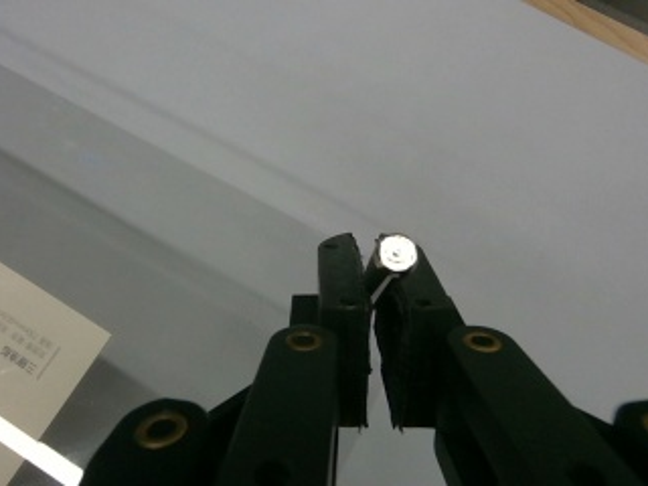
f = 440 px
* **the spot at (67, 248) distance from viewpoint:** 0.184 m
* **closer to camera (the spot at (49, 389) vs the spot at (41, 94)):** the spot at (49, 389)
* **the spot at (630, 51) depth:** 0.291 m
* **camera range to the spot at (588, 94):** 0.250 m
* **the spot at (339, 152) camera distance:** 0.217 m
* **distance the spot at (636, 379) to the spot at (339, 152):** 0.166 m
